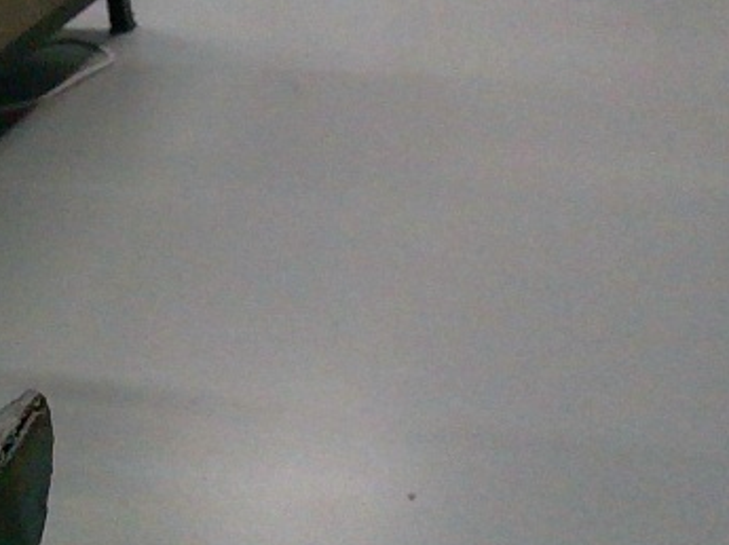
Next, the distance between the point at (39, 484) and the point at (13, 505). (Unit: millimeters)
7 mm.
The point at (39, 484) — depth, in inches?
3.7 in.
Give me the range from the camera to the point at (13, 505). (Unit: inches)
3.4 in.
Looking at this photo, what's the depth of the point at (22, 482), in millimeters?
87 mm.
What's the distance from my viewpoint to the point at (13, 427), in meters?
0.087 m.
